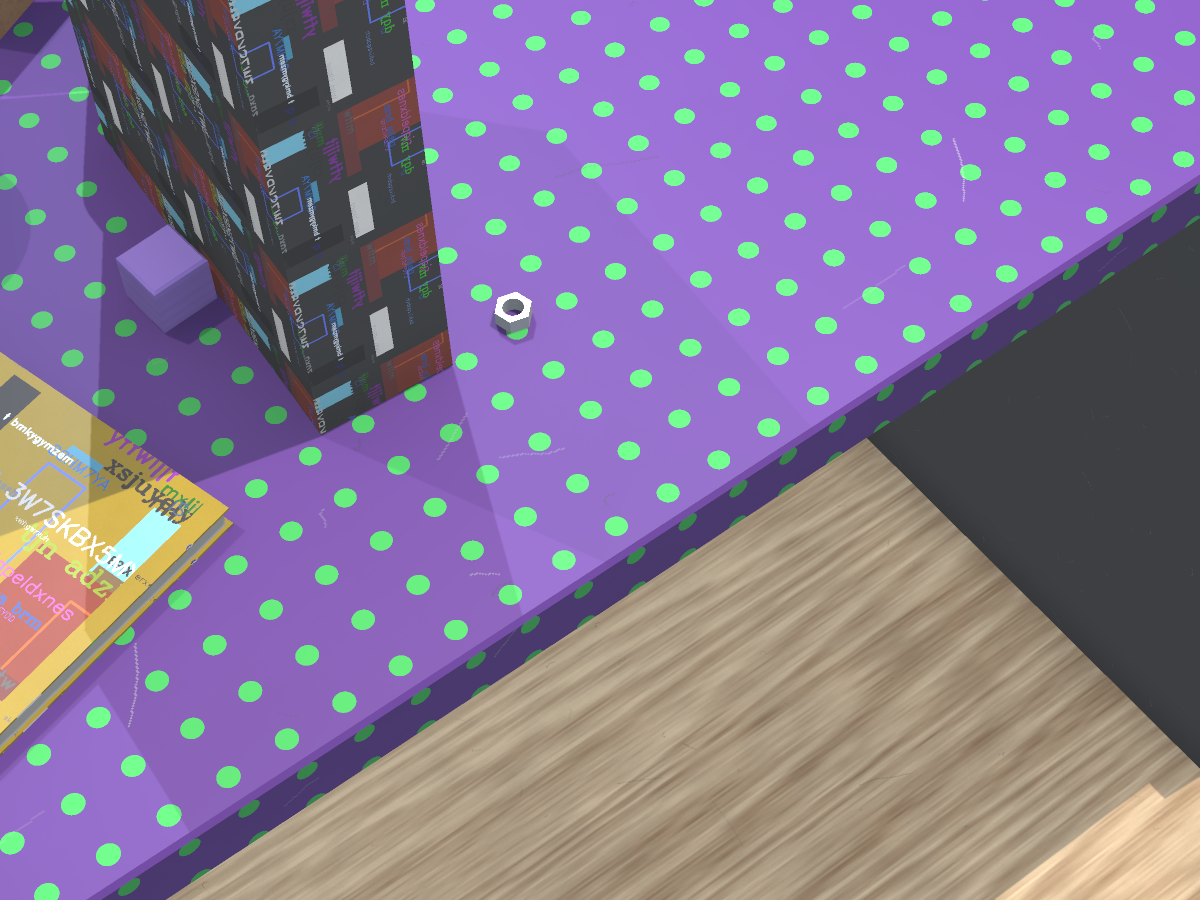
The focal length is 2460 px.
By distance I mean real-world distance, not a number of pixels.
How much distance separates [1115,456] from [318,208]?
2.444 ft

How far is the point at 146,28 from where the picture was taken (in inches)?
32.73

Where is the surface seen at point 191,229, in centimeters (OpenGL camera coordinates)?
(-15.4, 8.3, -92.8)

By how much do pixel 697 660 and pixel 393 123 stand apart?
0.854m

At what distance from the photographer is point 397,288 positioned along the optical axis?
34.15 inches

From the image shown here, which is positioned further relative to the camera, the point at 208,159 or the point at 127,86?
the point at 127,86

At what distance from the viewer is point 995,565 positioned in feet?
5.399

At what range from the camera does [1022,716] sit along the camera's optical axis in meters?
1.581

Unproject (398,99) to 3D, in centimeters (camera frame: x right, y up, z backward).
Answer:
(-6.5, 11.3, -79.6)

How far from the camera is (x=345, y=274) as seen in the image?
0.845m

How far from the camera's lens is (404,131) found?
809 mm

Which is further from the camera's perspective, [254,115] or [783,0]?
[783,0]

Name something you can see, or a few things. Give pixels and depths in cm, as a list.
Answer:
- nut (513, 304): 93.3 cm

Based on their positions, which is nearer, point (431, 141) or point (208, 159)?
point (208, 159)

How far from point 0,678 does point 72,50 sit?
0.998 feet

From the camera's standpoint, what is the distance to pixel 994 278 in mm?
937

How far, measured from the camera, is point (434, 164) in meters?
0.978

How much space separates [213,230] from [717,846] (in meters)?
0.750
